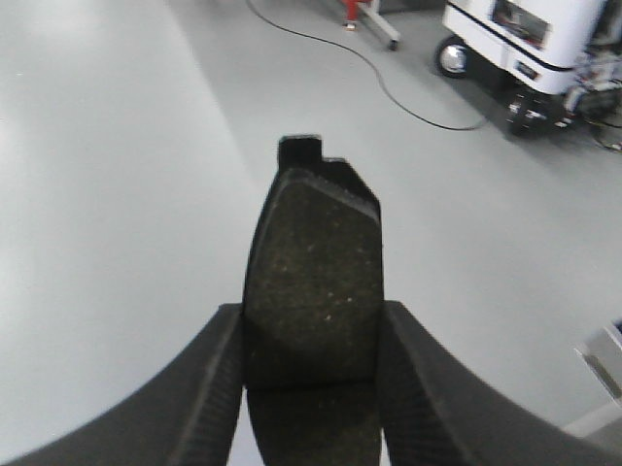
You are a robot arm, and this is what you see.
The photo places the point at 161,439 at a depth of 7 centimeters.
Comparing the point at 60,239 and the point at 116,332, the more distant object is the point at 60,239.
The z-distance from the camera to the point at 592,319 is 133 centimeters.
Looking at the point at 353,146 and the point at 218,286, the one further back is the point at 353,146.
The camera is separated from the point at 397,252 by 147 centimeters.
